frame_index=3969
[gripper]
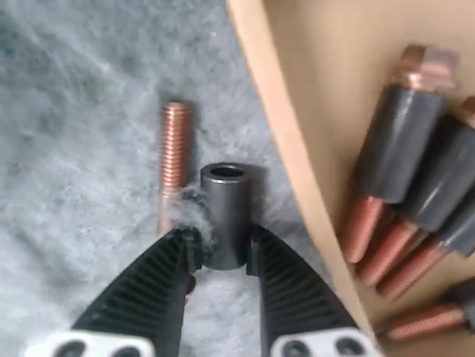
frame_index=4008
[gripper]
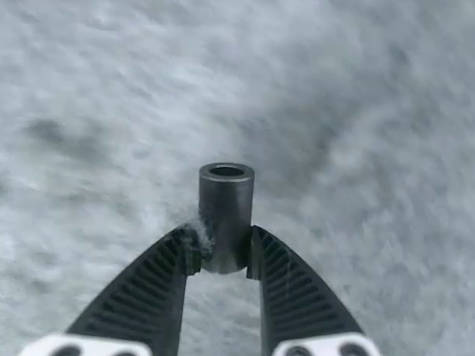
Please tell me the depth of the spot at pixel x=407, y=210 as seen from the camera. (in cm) 15.3
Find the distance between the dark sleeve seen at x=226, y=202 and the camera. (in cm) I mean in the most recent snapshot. 11.1
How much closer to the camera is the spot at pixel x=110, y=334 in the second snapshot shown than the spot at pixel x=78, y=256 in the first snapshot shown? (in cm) 5.1
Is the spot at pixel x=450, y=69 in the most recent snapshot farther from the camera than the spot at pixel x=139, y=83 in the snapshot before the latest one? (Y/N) Y
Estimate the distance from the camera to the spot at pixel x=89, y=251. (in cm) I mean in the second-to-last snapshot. 13.1
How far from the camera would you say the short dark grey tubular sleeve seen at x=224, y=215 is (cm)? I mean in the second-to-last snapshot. 11.4
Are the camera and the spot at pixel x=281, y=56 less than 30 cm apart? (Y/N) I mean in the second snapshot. Y
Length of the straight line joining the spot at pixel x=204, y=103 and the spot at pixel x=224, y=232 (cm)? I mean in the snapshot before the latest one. 4.6
